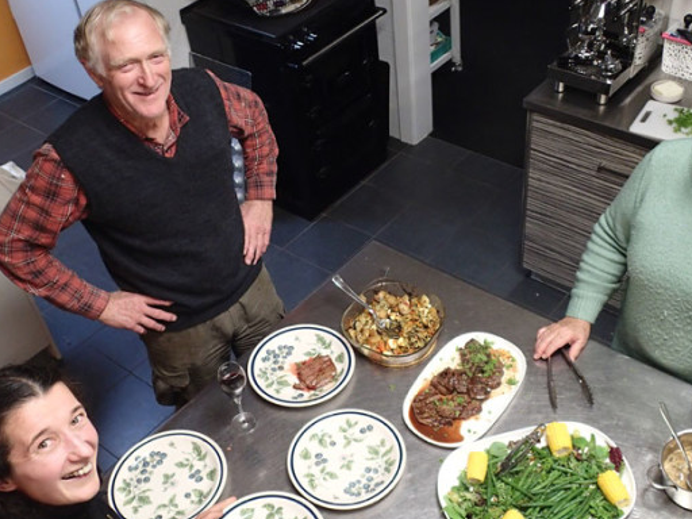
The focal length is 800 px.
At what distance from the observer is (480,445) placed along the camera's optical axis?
176cm

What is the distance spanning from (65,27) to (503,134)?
8.48ft

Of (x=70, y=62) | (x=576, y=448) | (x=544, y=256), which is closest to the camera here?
(x=576, y=448)

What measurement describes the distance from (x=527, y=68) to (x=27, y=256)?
3.63 metres

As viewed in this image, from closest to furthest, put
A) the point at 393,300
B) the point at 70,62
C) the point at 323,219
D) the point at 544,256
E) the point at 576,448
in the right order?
the point at 576,448, the point at 393,300, the point at 544,256, the point at 323,219, the point at 70,62

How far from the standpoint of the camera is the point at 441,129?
4.57 meters

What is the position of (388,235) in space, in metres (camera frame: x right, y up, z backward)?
(0.21, 0.11, -3.89)

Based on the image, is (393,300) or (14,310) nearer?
(393,300)

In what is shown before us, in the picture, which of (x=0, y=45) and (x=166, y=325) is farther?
(x=0, y=45)

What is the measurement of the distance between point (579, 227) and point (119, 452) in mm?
2000

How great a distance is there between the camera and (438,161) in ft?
14.2

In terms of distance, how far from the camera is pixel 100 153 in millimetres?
1990

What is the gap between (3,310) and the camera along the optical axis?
3227mm

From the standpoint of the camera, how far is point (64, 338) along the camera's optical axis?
11.8 ft

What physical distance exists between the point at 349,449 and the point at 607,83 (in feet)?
5.75

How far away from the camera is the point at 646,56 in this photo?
307cm

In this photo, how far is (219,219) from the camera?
2.22 m

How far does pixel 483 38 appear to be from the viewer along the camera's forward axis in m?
5.26

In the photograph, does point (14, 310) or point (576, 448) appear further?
point (14, 310)

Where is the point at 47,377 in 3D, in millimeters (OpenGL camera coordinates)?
(-550, -218, -1491)

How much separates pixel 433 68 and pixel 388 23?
813mm

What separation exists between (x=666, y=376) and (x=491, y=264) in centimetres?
183

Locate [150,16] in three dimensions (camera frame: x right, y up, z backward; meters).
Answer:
(-0.48, 0.60, -2.02)
